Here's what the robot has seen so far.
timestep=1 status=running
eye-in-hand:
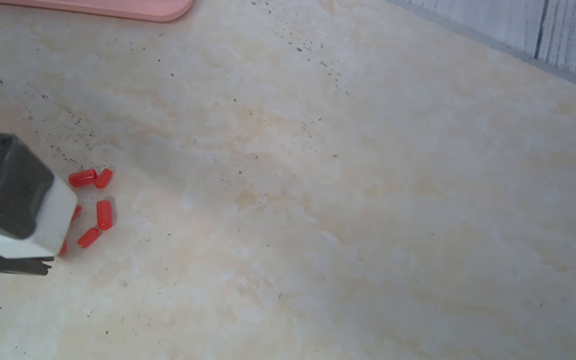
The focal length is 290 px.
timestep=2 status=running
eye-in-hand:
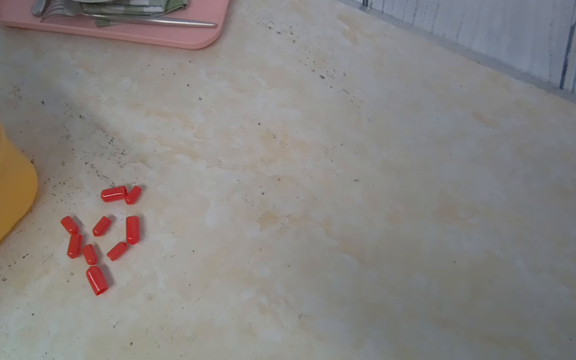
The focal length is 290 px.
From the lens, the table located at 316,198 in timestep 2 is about 29 cm away.
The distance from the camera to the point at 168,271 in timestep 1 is 22 cm.
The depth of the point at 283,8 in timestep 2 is 39 cm.
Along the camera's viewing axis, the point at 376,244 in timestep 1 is 27 cm out.
